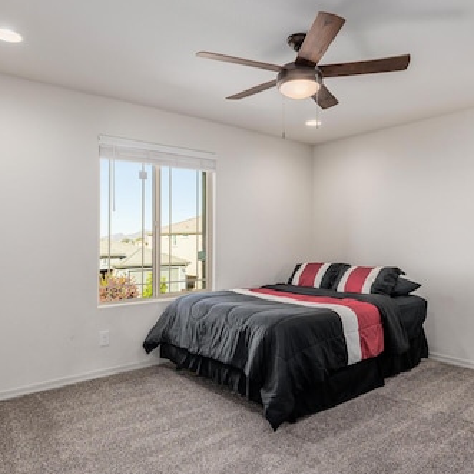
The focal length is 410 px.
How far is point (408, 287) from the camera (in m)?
3.996
